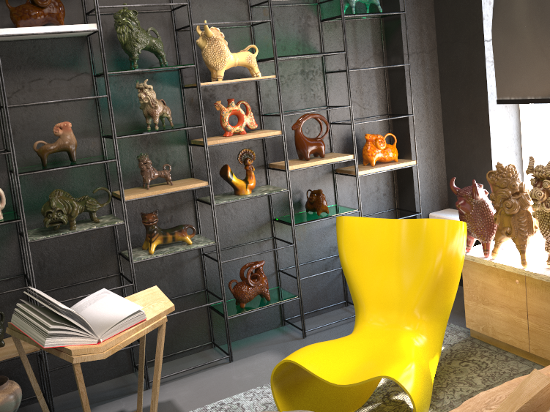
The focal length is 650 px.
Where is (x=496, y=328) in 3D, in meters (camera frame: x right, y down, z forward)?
(1.21, 0.67, 3.58)

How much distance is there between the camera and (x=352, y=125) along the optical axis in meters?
4.04

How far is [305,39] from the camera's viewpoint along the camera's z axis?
4120mm

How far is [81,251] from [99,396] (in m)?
0.79

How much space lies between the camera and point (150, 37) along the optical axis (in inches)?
136

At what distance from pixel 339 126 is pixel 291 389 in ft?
6.39

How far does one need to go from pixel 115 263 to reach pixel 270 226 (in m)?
1.00

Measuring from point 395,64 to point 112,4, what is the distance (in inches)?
76.0

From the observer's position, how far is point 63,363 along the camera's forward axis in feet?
12.0

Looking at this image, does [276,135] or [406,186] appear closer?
[276,135]

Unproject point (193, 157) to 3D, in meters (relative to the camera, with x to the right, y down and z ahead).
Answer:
(-0.49, -0.29, 3.87)

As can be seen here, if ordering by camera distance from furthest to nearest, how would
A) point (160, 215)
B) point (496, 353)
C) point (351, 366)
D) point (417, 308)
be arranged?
point (160, 215) > point (496, 353) > point (417, 308) > point (351, 366)

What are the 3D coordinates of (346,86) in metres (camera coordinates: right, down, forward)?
(0.48, -0.80, 4.31)

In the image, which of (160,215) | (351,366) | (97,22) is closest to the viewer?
(351,366)

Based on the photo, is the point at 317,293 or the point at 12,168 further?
the point at 317,293

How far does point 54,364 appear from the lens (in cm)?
365

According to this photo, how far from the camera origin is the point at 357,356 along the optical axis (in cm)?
290

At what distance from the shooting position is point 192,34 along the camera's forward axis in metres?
3.49

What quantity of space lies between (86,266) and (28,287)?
2.00ft

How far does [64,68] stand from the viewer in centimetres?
346

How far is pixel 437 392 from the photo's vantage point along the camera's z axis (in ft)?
10.6

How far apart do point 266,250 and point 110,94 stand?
4.77ft

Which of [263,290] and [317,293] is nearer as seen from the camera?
[263,290]
